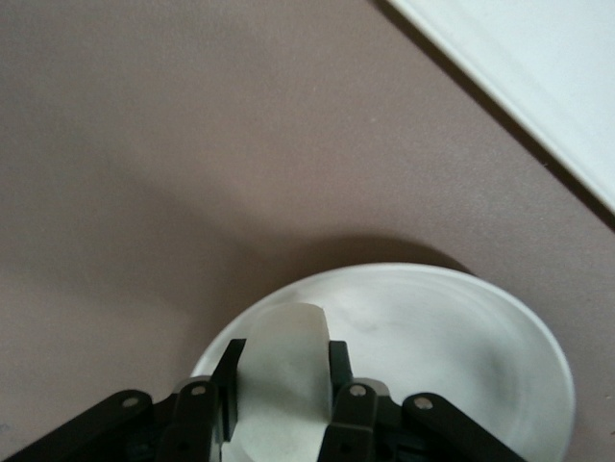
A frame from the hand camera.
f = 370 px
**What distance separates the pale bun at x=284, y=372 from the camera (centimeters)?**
Roughly 12.7 centimeters.

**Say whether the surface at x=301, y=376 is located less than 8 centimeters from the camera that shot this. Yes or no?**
No.

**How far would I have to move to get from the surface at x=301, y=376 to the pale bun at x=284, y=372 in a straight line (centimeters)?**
Around 0.6 centimeters.

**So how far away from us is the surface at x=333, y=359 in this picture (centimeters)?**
It's about 14.0 centimeters away.

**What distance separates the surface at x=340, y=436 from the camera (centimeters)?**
8.9 centimeters or so.

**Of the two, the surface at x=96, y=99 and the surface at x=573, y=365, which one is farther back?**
The surface at x=573, y=365 is further.

